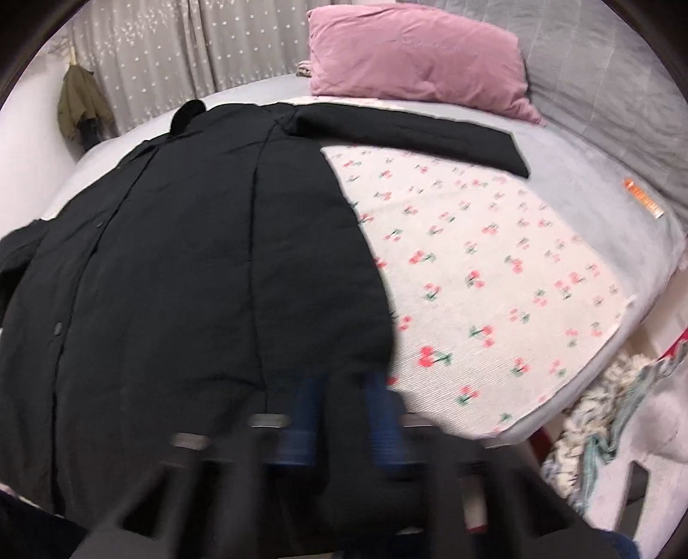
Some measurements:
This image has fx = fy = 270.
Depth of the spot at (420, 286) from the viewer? 15.7 cm
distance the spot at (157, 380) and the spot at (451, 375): 15.8 cm
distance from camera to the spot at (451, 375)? 12.5 cm
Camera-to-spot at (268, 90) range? 63.4 cm
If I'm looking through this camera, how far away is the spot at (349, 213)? 19.3 cm
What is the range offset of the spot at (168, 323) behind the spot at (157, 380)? 2.2 cm
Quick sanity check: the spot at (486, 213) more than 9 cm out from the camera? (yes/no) Yes
